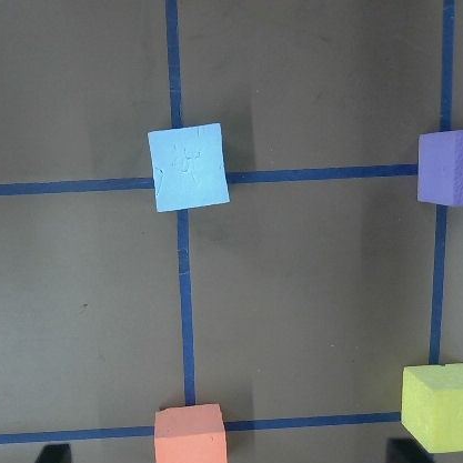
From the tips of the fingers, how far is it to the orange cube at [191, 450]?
302 mm
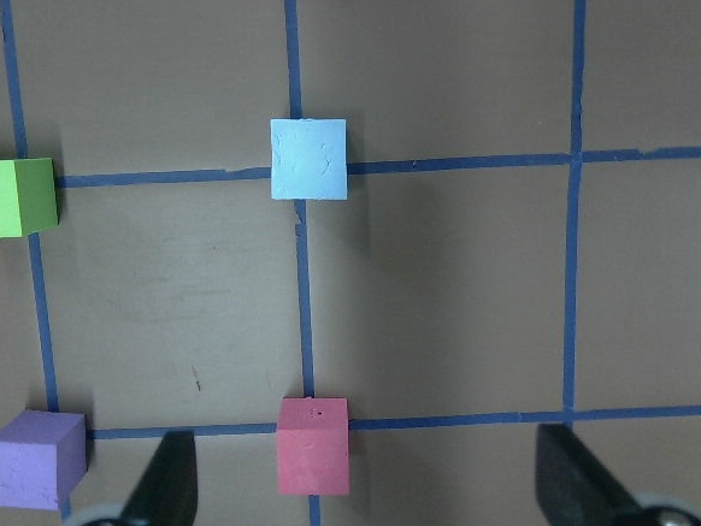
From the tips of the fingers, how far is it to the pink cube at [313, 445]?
340 mm
